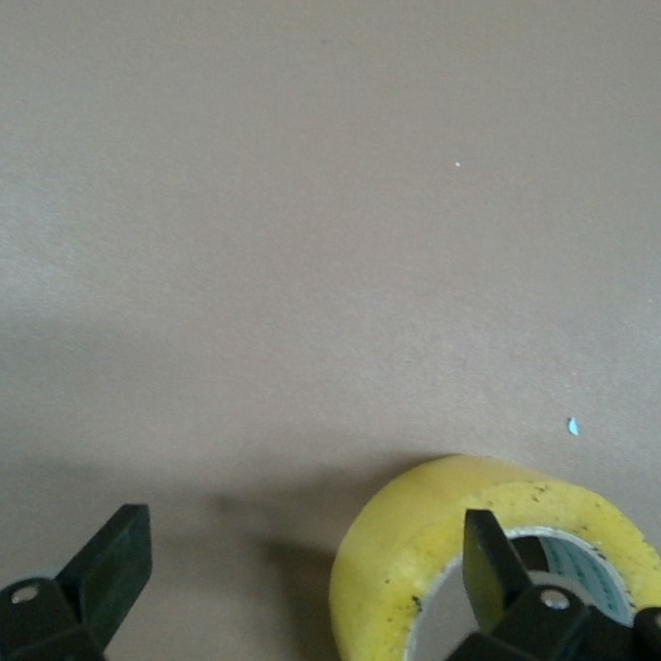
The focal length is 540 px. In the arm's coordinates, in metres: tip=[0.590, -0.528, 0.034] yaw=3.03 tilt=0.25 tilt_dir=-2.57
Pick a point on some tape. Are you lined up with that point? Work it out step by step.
Tape: at (397, 558)
Spot straight below the gripper: (295, 508)
Gap right in the picture: about 0.026 m
Gap up in the picture: about -0.005 m
Picture right, in the arm's axes = (cos(yaw), sin(yaw)) = (cos(3.03), sin(3.03)) = (-0.994, 0.111)
Picture up, in the arm's axes = (-sin(yaw), cos(yaw)) = (-0.111, -0.994)
Move = gap right * picture right + gap up * picture up = 0.026 * (-0.994, 0.111) + (-0.005) * (-0.111, -0.994) = (-0.025, 0.008) m
New position = tip + move = (0.590, -0.528) + (-0.025, 0.008) = (0.565, -0.520) m
Length of the move = sqrt((-0.025)^2 + 0.008^2) = 0.026 m
Lined up (within 0.02 m)? 0.026 >= 0.02, so no
